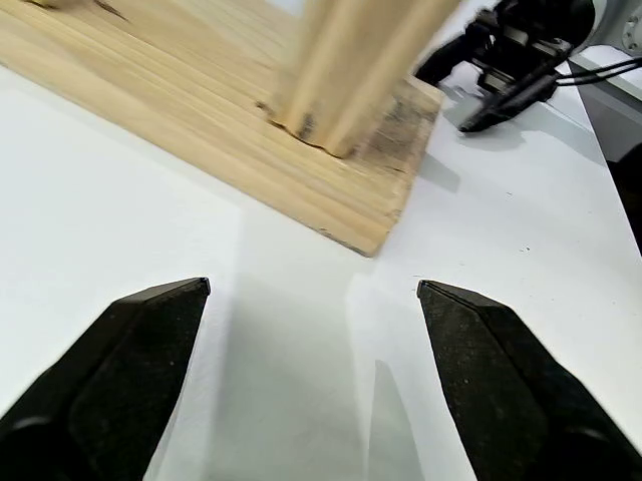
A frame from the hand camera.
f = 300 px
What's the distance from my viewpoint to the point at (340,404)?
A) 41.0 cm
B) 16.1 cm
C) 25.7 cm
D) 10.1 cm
D
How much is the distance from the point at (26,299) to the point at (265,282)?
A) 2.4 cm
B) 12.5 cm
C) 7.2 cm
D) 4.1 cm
C
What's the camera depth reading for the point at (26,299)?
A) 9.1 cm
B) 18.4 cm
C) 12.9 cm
A
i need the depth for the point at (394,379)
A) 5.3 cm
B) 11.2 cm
B
